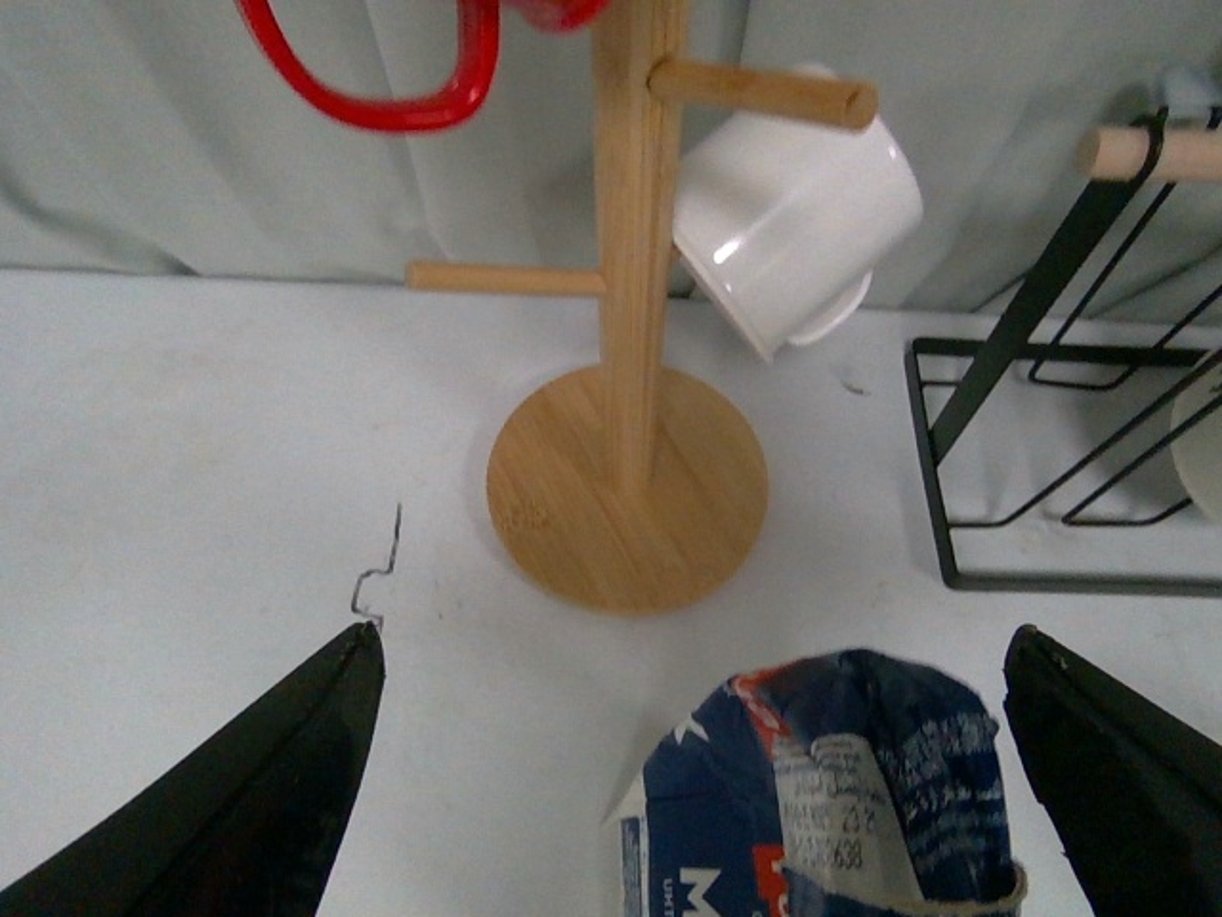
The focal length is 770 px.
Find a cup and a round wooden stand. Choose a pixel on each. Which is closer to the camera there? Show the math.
Cup: at (791, 209), depth ≈ 22.1 cm
Round wooden stand: at (604, 545), depth ≈ 32.9 cm
Comparison: 22.1 < 32.9
Answer: cup
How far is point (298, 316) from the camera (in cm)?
41.4
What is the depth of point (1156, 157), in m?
0.206
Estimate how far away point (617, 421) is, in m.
0.287
